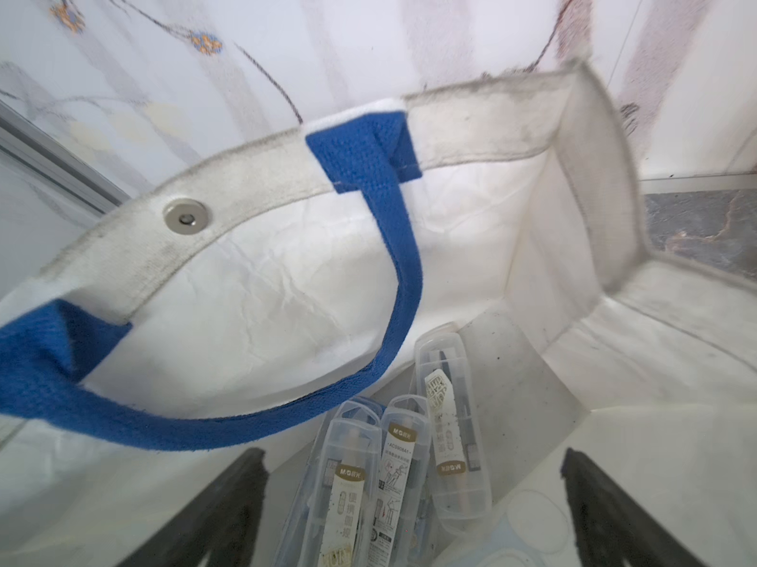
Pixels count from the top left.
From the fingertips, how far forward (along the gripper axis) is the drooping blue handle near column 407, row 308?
Roughly 115 mm.
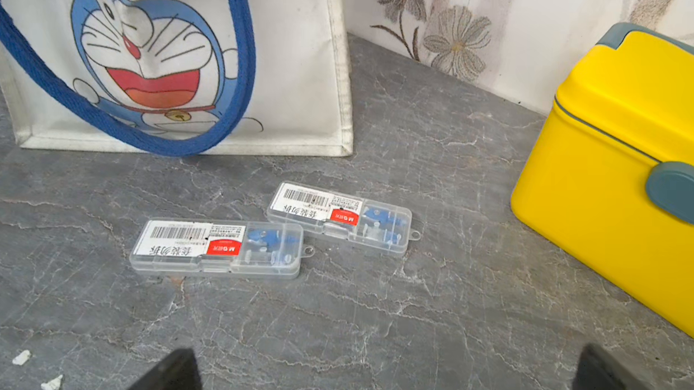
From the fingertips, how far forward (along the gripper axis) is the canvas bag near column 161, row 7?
Roughly 195 mm.
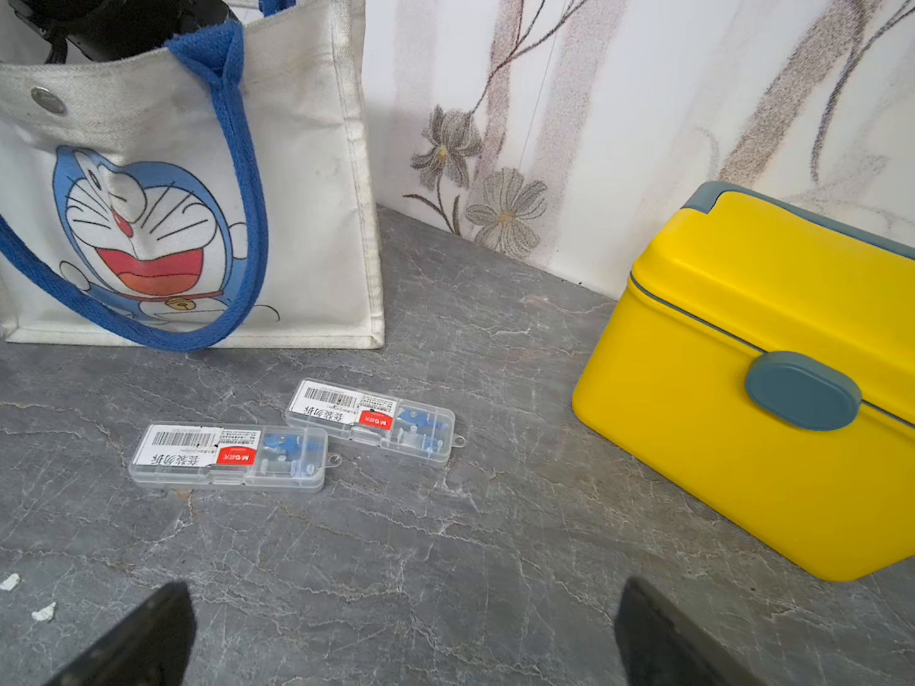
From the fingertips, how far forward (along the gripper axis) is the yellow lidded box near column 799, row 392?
Roughly 134 mm.
